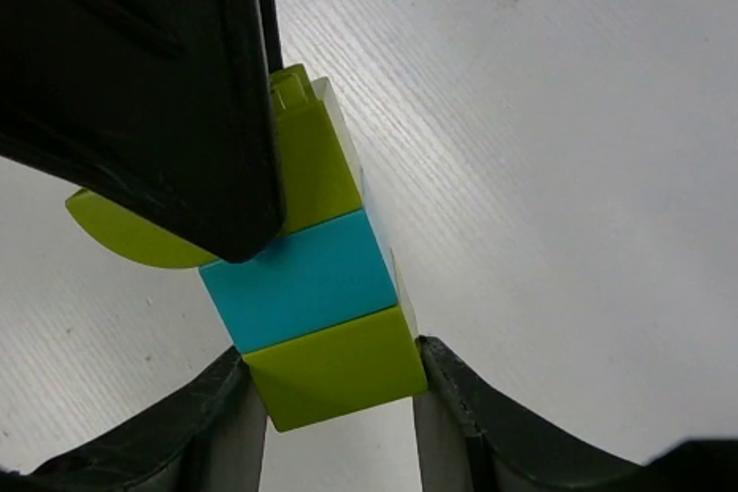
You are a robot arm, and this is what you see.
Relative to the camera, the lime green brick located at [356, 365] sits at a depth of 0.12m.
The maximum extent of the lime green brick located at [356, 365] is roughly 0.03m.
